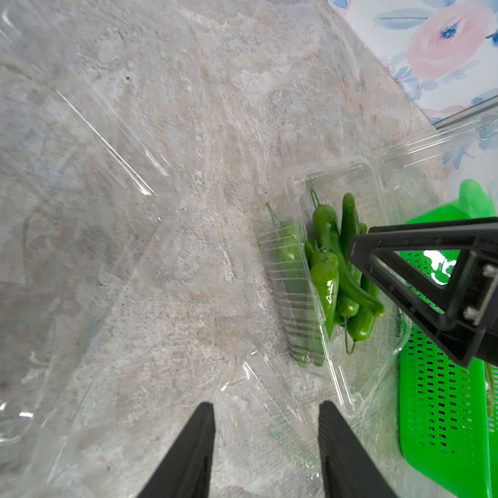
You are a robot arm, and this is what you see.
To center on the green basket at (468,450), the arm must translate right.
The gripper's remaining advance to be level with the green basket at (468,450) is 3.9 in.
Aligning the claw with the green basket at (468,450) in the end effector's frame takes 7.8 in to the right and 7.8 in down.
